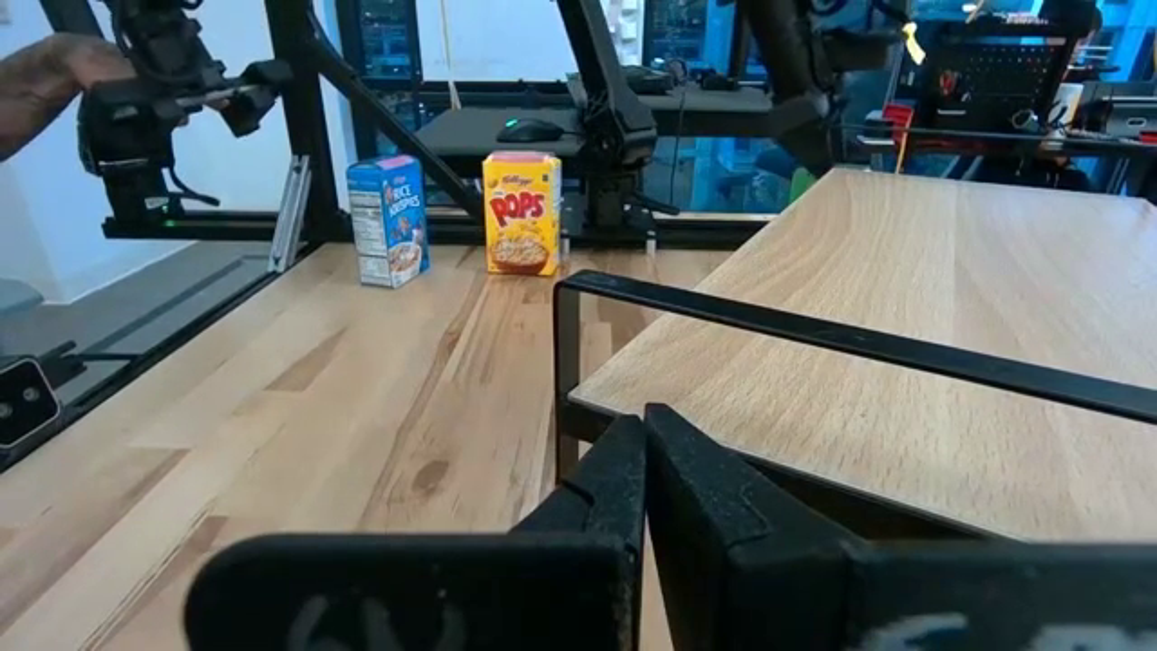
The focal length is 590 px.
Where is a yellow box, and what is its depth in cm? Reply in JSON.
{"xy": [519, 214], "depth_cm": 62.2}
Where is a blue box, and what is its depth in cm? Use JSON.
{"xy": [387, 221], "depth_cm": 58.0}
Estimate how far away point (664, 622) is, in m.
0.260
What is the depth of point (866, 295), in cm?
22.0
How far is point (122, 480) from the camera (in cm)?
33.6
